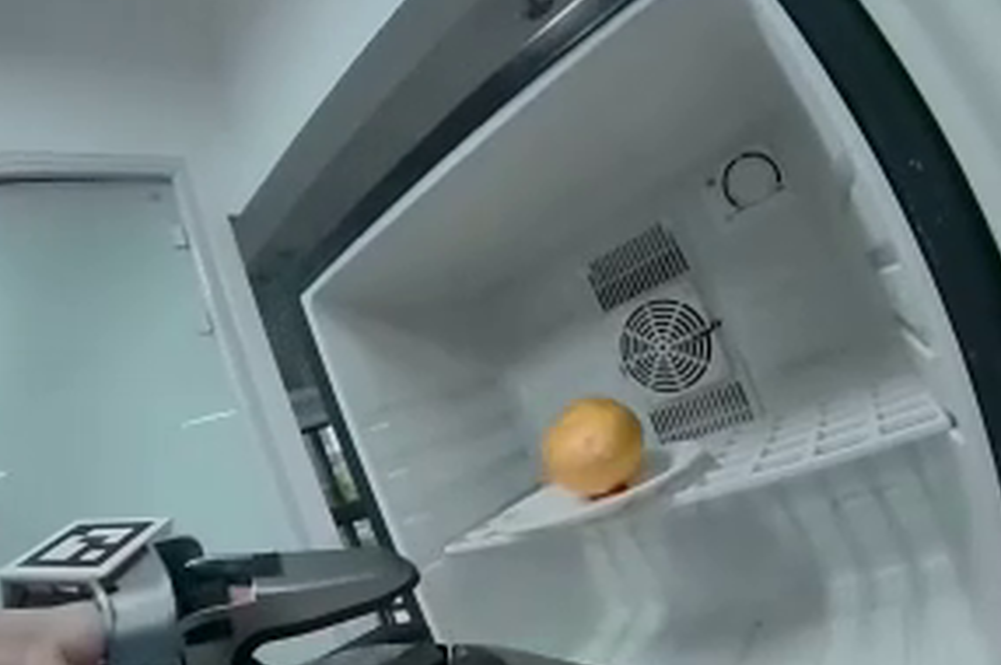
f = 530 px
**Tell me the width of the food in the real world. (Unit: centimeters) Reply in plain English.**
The estimated width of the food is 6.6 centimetres.

